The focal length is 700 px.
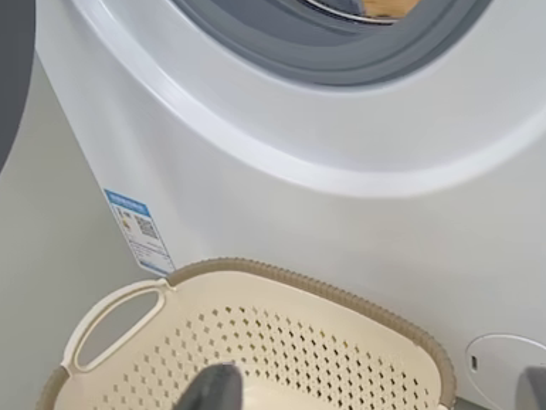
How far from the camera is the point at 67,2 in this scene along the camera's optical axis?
0.565m

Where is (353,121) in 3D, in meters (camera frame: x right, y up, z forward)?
(0.054, 0.055, 0.470)

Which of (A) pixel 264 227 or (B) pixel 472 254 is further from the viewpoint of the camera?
(A) pixel 264 227

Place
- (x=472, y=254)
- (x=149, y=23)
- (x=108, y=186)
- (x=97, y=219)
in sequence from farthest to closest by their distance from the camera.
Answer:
1. (x=97, y=219)
2. (x=108, y=186)
3. (x=149, y=23)
4. (x=472, y=254)

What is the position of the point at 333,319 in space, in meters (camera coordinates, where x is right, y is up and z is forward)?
(0.047, -0.091, 0.540)

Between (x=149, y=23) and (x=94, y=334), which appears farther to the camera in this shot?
(x=94, y=334)

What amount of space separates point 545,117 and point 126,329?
0.389 meters

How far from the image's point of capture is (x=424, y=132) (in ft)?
1.419

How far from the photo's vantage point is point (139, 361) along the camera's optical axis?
57.5cm

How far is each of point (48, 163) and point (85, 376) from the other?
21.39 inches

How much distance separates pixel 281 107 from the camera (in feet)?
1.661

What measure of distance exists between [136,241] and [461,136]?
42.3cm

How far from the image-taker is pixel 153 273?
783mm

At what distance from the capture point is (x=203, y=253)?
2.178 feet

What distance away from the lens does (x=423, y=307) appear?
19.80 inches

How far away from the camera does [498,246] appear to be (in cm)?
42.3
